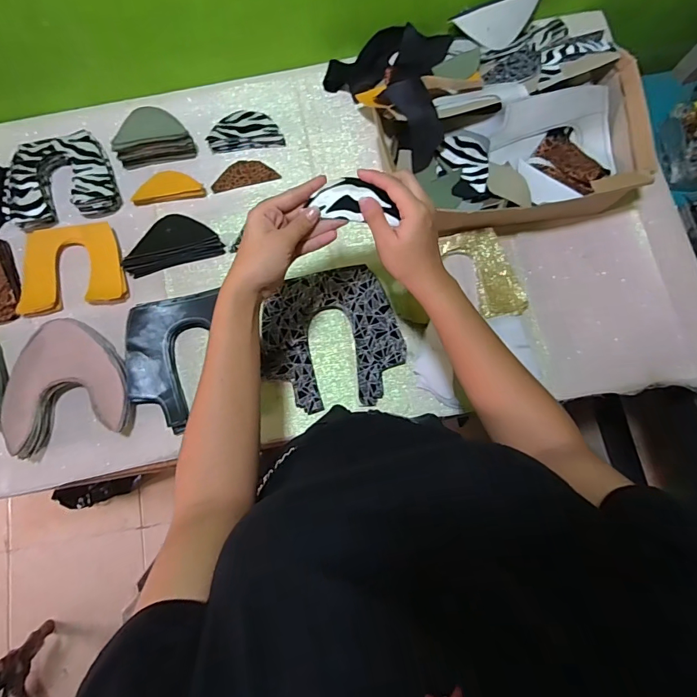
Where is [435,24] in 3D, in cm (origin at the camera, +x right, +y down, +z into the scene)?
(13.8, -52.0, 65.3)

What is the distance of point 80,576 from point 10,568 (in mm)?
224

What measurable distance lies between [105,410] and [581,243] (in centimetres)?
71.9

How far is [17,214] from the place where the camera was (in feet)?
1.946

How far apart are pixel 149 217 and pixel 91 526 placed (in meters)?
1.078

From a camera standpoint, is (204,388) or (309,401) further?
(309,401)

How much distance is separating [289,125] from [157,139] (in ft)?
0.693

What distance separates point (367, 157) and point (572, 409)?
115.7 centimetres

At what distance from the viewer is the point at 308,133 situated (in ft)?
2.222

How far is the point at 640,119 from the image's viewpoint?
1.872 feet

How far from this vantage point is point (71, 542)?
1272mm

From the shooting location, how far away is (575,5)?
72.2cm

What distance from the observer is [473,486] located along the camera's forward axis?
33.8 centimetres

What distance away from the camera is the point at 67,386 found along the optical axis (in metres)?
0.575

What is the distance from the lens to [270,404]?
600mm

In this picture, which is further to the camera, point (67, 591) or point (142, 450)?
point (67, 591)

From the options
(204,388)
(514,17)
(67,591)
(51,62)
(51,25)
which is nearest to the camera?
(204,388)

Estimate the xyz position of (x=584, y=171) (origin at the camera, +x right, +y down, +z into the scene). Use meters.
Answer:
(0.328, -0.250, 0.602)

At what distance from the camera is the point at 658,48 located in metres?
0.860

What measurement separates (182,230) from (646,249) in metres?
0.685

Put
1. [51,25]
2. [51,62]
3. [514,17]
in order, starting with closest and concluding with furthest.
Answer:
[51,25] → [51,62] → [514,17]

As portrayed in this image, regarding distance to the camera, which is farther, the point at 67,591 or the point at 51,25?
the point at 67,591

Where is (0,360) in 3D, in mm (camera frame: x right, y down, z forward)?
(-520, 16, 603)
